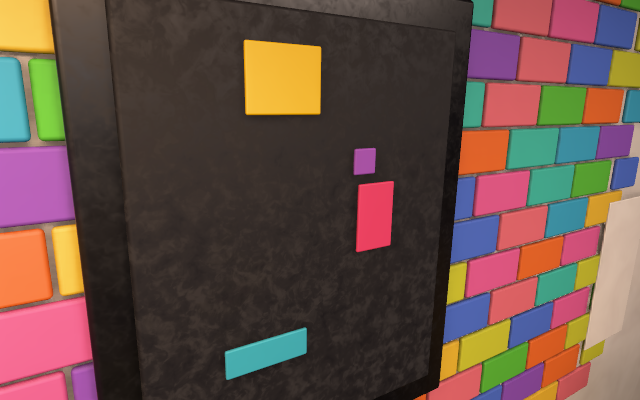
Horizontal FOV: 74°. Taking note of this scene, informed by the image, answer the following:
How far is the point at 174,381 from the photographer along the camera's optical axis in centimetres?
111.6

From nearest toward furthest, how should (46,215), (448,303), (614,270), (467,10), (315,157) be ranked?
(46,215)
(315,157)
(467,10)
(448,303)
(614,270)

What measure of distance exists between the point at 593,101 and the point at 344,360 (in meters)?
1.679

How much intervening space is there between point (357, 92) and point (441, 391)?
1359 mm

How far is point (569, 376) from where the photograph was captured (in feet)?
8.120

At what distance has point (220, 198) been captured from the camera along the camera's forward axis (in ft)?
3.543

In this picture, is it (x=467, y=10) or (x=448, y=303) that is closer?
(x=467, y=10)

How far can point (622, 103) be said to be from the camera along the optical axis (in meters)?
2.194

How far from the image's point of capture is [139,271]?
1011 millimetres

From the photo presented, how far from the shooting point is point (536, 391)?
2.298 metres

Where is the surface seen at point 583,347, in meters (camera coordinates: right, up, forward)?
(1.572, -0.880, 2.519)

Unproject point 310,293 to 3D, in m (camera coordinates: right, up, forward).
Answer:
(-0.029, -0.287, 1.294)

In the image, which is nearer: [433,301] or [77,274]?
[77,274]

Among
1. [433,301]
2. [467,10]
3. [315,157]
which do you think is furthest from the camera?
[433,301]

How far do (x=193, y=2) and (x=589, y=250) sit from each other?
2310 millimetres

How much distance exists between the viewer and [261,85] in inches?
41.80

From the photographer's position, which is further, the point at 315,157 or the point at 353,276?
the point at 353,276

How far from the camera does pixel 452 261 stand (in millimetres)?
1692

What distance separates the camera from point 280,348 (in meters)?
1.256

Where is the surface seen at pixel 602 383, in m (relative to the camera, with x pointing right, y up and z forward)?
(1.883, -1.223, 2.813)

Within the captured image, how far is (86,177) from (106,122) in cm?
12.9

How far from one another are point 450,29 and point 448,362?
133.7 cm

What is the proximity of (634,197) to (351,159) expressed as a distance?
81.76 inches
